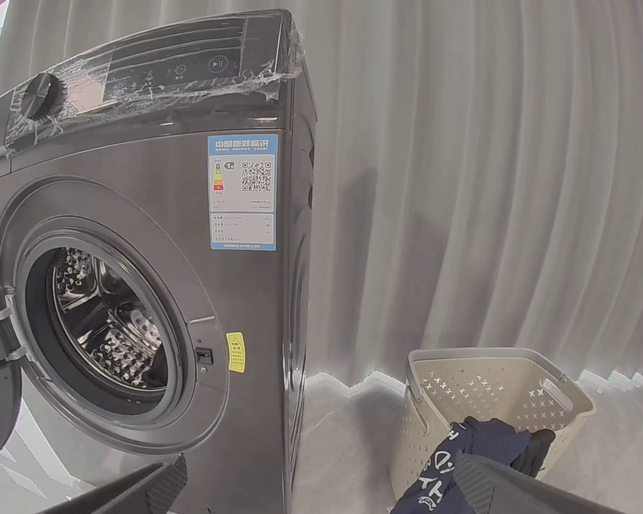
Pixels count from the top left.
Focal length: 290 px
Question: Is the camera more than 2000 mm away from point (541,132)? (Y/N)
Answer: N.

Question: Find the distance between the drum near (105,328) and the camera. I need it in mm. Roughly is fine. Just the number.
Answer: 607

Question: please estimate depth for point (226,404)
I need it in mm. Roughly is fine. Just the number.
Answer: 325

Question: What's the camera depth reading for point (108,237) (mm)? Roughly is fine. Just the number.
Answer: 291

